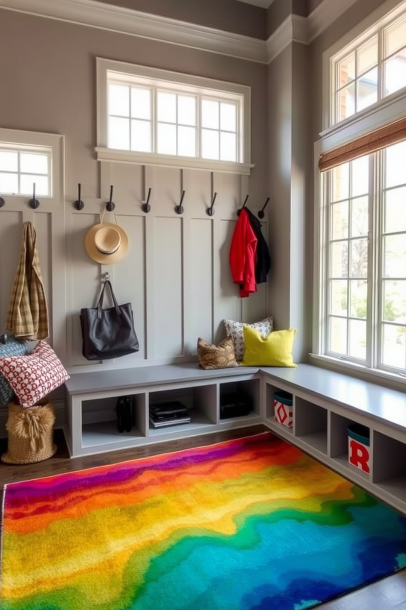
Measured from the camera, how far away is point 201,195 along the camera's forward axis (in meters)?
3.46

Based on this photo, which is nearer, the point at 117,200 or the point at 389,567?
the point at 389,567

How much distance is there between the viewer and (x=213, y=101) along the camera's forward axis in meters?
3.55

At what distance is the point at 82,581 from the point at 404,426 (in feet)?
5.21

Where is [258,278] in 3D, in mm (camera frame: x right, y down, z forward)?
(497, -236, 3586)

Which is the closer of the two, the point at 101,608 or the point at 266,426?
the point at 101,608

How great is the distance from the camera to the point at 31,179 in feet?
9.84

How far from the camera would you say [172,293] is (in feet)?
11.1

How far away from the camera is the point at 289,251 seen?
11.1 feet

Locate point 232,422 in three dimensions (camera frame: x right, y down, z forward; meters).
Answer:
(0.23, 0.92, 3.15)

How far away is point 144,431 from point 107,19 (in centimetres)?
317

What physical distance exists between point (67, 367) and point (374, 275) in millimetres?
2365

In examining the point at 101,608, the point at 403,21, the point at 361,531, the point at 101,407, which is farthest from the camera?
the point at 101,407

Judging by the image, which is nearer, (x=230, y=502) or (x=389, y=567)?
(x=389, y=567)

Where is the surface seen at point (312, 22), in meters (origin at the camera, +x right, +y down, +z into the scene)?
(0.89, -2.30, 3.23)

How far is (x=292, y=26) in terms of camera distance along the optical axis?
324cm

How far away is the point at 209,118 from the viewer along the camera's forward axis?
11.6 ft

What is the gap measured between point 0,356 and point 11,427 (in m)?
0.47

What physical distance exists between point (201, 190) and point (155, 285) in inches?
36.4

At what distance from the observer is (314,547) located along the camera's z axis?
1759 mm

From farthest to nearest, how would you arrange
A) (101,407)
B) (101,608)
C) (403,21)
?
(101,407), (403,21), (101,608)

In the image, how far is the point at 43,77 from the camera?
297 centimetres

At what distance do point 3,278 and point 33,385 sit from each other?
0.89 m
